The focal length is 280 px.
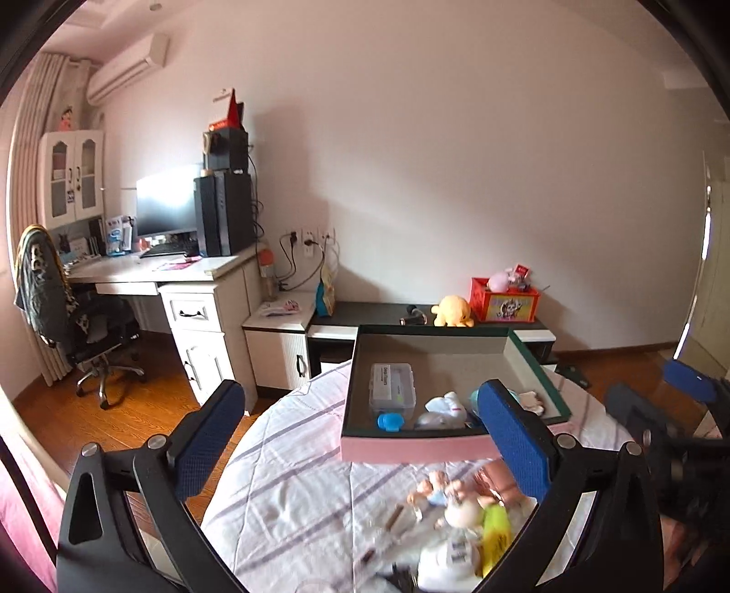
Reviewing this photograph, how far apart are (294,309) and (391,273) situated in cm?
53.2

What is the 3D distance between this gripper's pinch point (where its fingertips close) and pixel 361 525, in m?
0.195

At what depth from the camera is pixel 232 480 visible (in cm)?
24.2

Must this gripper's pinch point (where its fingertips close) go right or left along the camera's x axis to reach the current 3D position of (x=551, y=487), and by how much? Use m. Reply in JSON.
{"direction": "right", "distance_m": 0.047}

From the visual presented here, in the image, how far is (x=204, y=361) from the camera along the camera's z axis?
1.093 metres

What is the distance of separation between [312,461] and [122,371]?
1.953 meters

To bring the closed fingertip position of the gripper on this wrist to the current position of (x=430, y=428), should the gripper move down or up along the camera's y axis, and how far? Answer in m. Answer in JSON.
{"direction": "down", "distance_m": 0.103}

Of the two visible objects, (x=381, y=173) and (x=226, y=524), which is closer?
(x=226, y=524)

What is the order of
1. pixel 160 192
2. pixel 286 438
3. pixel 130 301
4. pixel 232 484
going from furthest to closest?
pixel 130 301 > pixel 160 192 > pixel 286 438 > pixel 232 484

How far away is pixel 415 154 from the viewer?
1.226 m

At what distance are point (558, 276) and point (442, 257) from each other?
0.766 m

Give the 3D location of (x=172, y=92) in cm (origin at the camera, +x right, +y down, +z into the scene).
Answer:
(-118.3, -131.8, 110.7)

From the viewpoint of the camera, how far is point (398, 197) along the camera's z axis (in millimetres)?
1307

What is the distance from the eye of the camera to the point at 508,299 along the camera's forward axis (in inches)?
48.67

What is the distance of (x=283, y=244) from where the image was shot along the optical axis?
1.413 m

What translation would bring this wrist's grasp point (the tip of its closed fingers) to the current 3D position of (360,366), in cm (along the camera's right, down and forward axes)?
(0.2, 7.0, 30.5)

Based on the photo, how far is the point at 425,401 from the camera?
0.372 metres

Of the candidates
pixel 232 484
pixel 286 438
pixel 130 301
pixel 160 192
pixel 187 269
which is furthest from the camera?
pixel 130 301

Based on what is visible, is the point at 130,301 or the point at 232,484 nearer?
the point at 232,484

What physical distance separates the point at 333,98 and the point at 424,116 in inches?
18.25

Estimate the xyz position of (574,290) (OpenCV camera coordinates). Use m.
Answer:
(1.357, -0.062, 1.395)

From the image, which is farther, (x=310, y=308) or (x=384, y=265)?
(x=384, y=265)

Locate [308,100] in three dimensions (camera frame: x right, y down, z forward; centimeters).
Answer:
(-25.6, -101.6, 114.9)

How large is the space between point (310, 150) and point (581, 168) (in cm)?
156.3

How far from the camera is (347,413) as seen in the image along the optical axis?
29.5cm

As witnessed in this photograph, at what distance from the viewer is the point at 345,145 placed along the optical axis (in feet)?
4.041

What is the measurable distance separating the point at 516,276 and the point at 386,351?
117.2 centimetres
